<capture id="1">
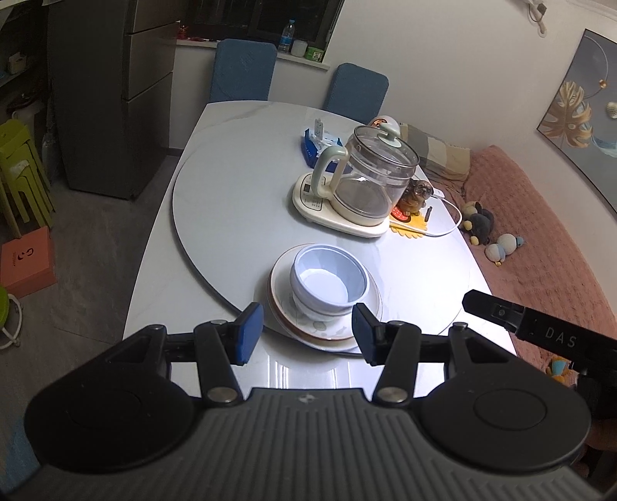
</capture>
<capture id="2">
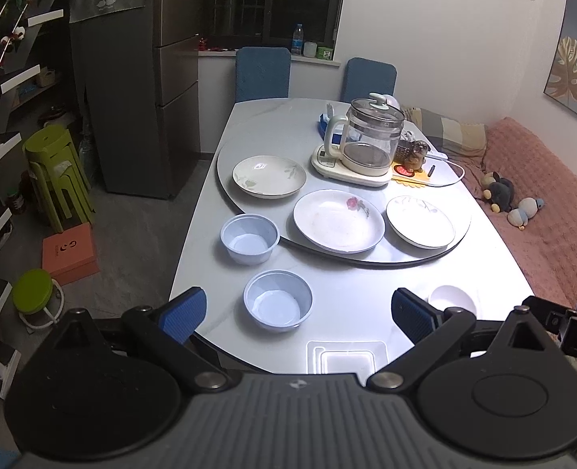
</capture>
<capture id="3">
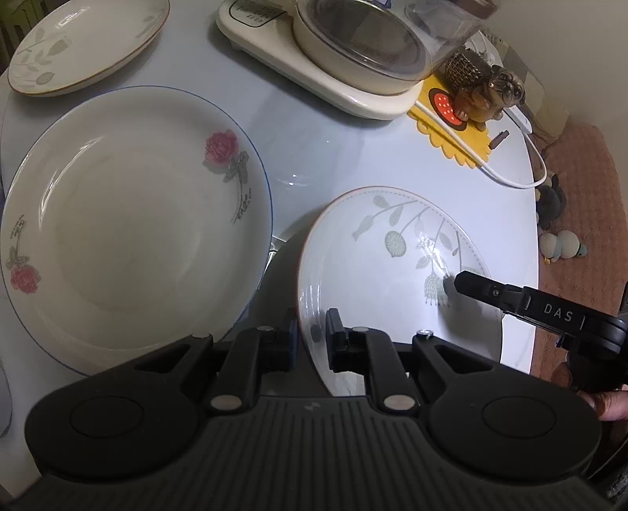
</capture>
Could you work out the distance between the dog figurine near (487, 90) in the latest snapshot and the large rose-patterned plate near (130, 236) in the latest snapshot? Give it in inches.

approx. 15.9 inches

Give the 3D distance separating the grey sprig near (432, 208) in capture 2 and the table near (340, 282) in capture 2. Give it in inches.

approx. 13.8 inches

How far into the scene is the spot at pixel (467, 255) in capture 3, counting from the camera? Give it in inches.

approx. 9.2 inches

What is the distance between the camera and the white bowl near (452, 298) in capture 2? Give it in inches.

approx. 21.6 inches

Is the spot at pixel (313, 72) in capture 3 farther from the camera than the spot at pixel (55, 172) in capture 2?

no

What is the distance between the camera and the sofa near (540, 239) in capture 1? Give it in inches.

approx. 52.2 inches

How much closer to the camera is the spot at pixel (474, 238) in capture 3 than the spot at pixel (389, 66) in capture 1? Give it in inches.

50.3 inches

